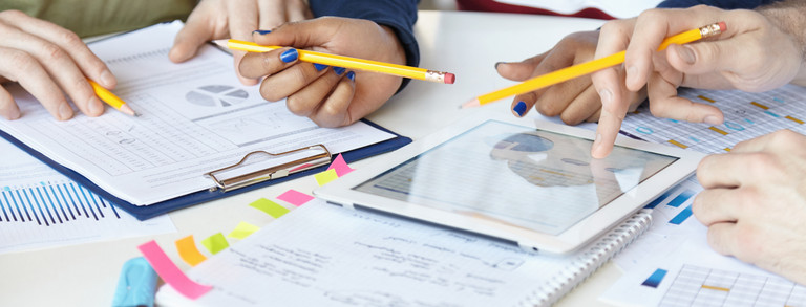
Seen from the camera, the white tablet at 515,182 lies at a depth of 775 millimeters.
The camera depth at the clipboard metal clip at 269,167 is 840 millimeters.
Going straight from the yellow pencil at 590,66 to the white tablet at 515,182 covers 103 millimeters.
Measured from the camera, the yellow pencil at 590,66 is 799 millimeters away.
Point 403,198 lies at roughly 755 millimeters from the camera.
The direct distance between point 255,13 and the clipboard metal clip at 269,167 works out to 322 millimeters.
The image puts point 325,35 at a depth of 948 millimeters.
